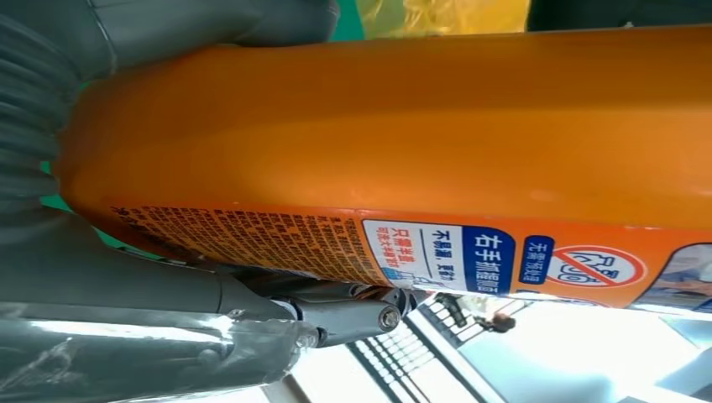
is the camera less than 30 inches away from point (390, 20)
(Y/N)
Y
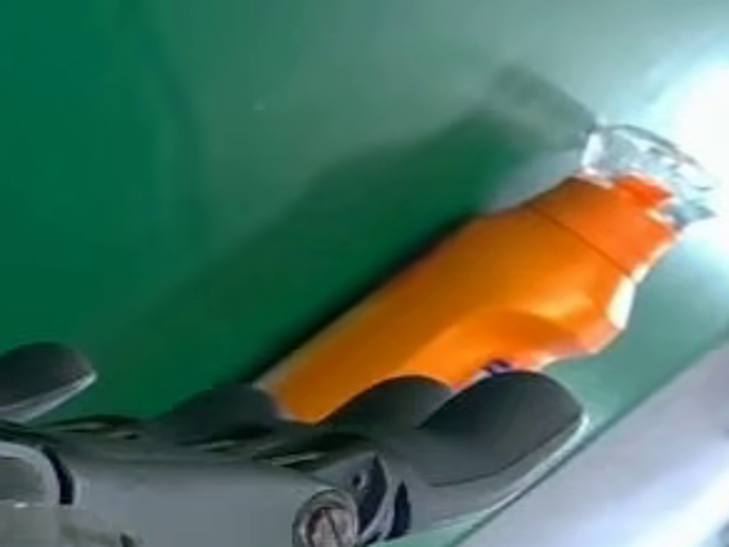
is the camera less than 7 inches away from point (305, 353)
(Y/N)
N
